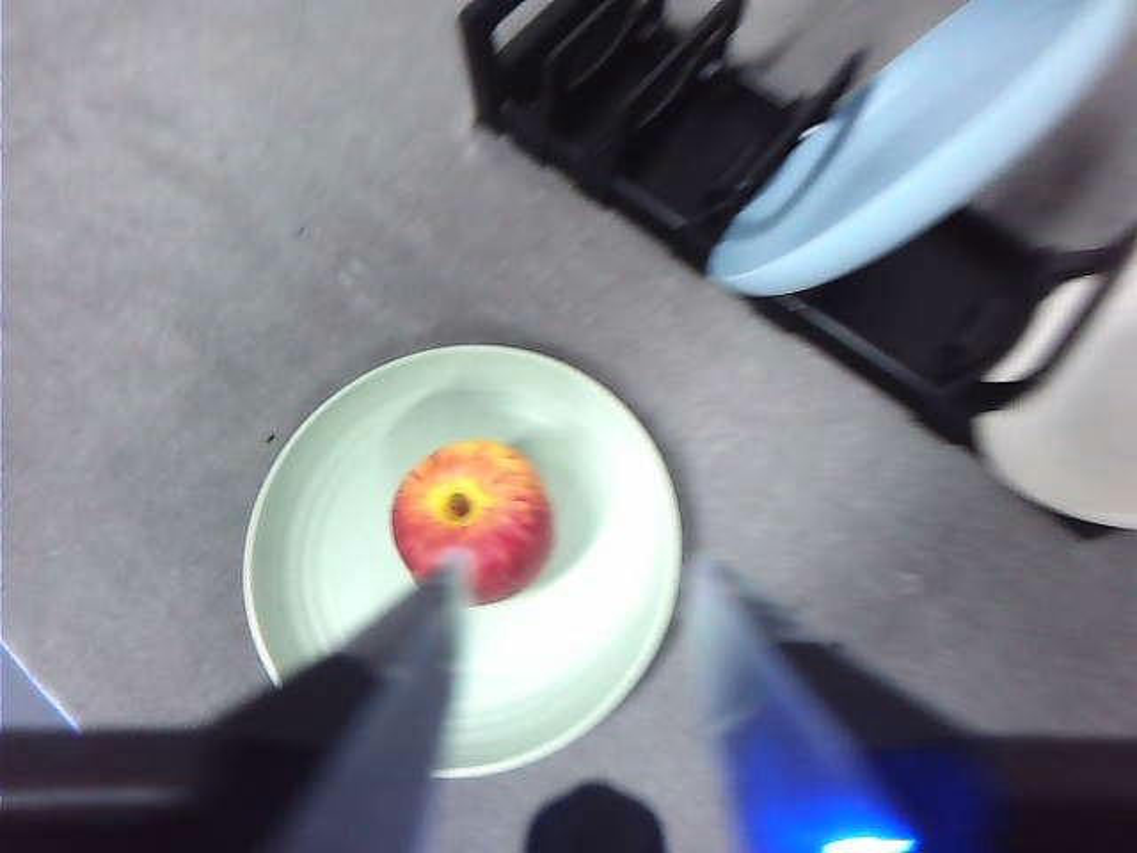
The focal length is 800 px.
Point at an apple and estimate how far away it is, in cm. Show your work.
Location: (471, 498)
Endpoints: (401, 487), (549, 546)
Apparent size = √((549 - 401)² + (546 - 487)²) = 159 px
True size ≈ 6.8 cm
Distance from the camera = focal length × true size / apparent size = 800 × 6.8 / 159 = 34.2 cm
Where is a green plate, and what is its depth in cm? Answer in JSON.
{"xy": [551, 658], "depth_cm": 37.4}
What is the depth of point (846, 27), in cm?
49.4
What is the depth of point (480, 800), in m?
0.36
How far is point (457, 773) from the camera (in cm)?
33.8
